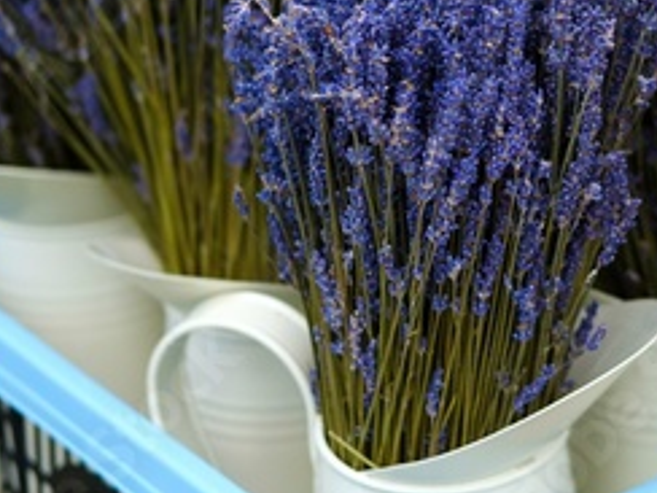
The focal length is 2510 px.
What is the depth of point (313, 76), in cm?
117.3
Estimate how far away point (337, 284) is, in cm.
119.7
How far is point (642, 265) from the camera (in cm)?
134.5
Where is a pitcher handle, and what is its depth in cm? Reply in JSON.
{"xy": [240, 324], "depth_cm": 127.6}
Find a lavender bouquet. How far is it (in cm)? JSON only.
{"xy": [461, 117], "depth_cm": 115.8}
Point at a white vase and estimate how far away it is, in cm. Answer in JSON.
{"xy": [60, 265], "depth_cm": 147.9}
